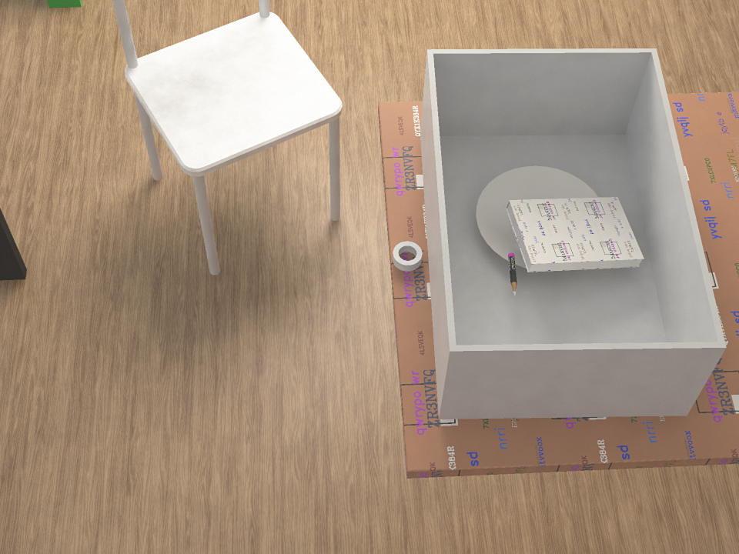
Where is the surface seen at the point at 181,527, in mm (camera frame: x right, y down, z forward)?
(-450, 599, 2633)

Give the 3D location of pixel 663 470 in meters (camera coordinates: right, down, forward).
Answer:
(0.729, 0.481, 2.736)

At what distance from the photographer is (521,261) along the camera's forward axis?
6.257 feet

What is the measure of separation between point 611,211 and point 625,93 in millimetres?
232

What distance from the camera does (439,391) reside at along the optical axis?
173.8 centimetres

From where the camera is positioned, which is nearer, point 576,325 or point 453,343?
point 453,343

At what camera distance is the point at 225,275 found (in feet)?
9.952

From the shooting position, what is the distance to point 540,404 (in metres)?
1.727

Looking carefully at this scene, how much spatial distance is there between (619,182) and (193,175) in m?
1.092

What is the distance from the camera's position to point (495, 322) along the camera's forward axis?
186.0 centimetres

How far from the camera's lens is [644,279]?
191.3 centimetres

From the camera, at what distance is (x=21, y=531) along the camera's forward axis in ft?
8.599

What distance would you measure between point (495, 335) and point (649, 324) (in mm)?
264

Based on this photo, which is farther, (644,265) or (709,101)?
(709,101)

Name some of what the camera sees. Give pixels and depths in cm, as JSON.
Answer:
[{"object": "pencil", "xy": [513, 271], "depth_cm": 187.0}]

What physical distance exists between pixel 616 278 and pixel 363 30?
1.890 meters

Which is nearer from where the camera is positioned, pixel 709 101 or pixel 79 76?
pixel 709 101

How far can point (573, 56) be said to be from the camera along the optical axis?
1.918 meters
